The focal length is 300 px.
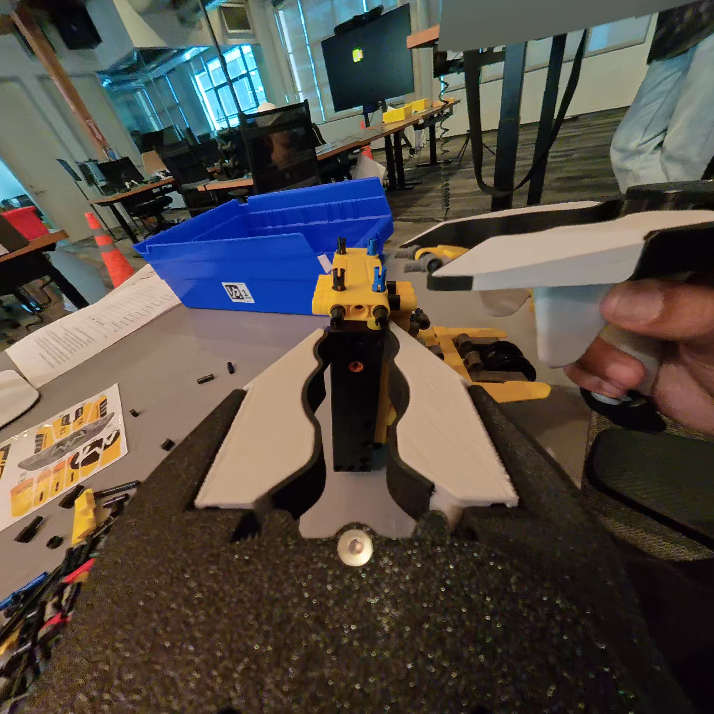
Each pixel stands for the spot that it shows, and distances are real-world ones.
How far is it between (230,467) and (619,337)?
187 millimetres

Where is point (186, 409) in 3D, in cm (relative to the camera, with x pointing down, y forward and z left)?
(4.9, 28.1, 16.0)

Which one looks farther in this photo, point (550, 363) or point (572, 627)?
point (550, 363)

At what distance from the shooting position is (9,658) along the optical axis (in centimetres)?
15.3

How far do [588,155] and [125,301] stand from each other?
178.36 inches

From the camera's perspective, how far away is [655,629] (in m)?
0.18

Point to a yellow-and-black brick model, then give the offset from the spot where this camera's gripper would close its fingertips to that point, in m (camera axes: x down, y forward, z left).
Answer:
(357, 286), offset (-0.017, -0.021, 0.000)

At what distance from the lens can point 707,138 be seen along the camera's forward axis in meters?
1.06

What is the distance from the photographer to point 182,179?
11.030ft

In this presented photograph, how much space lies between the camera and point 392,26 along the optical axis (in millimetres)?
4321

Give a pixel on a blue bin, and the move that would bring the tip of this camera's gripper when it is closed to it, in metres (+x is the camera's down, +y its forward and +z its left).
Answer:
(270,251), offset (-0.096, 0.160, 0.090)

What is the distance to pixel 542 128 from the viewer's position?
184.5 centimetres

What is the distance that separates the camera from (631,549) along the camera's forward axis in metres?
0.27

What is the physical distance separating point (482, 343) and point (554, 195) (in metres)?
3.18

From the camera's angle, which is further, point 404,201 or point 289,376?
point 404,201

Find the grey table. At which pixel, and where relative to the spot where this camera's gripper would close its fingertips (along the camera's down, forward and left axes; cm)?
(231, 347), offset (0.4, 19.7, 14.6)

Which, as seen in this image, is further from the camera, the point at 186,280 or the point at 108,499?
the point at 186,280

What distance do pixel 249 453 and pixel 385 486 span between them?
13.5cm

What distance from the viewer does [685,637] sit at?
0.17m

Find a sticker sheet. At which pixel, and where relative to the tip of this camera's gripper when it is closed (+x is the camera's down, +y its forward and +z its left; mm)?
(58, 444), offset (96, 127, 279)

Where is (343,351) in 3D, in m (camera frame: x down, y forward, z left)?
(-0.002, 0.132, 0.006)
